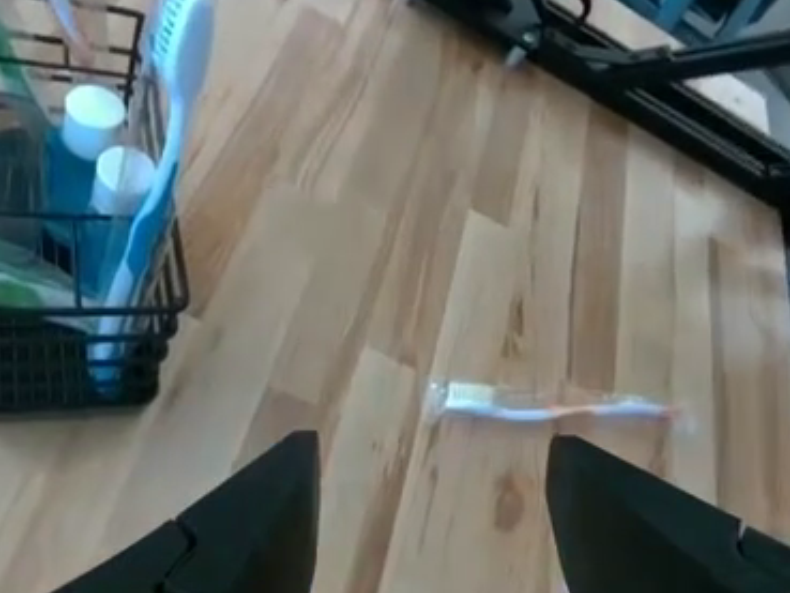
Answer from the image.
Question: To center the toothbrush near (185, 28) on the gripper's axis, what sideways and vertical motion is required in centimetres?
Answer: left 6.5 and up 7.6

Question: I need the approach-axis distance from the fingertips to the toothbrush near (185, 28). Use centimetres. Just the number.
Answer: 12.4

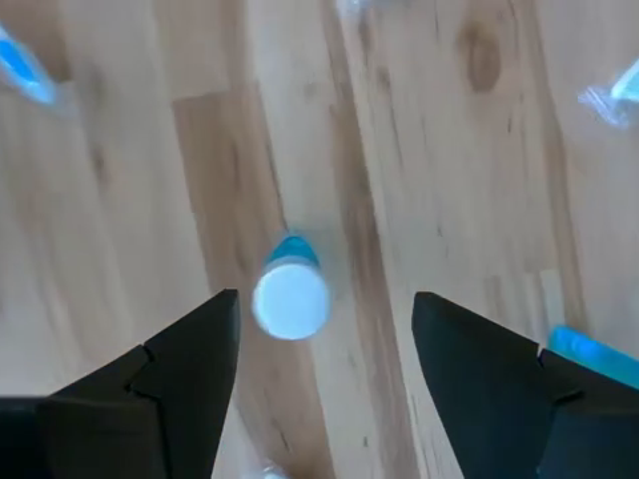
Question: To center the small teal bottle near (573, 345) on the gripper's axis, what sideways and vertical motion is required in centimetres?
Answer: right 12.6 and down 6.3

Question: I need the approach-axis distance from the fingertips to the white cap near (292, 301). Use centimetres. Just the number.
Answer: 1.7

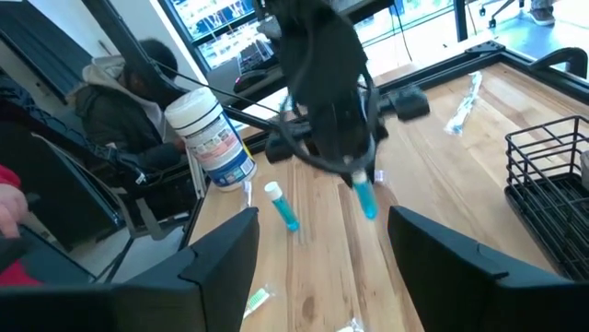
Question: I need the approach-axis distance from the fingertips to the white cap near (272, 189). Use centimetres. Just the number.
Answer: 32.4

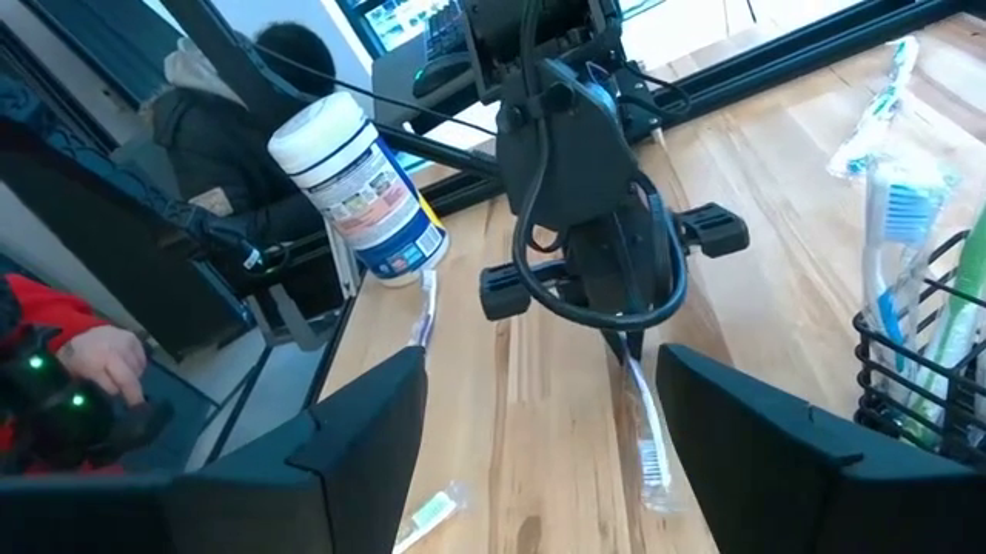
Question: I need the approach-axis distance from the fingertips to the toothbrush near (952, 339). Use centimetres. Just the number.
Answer: 9.7

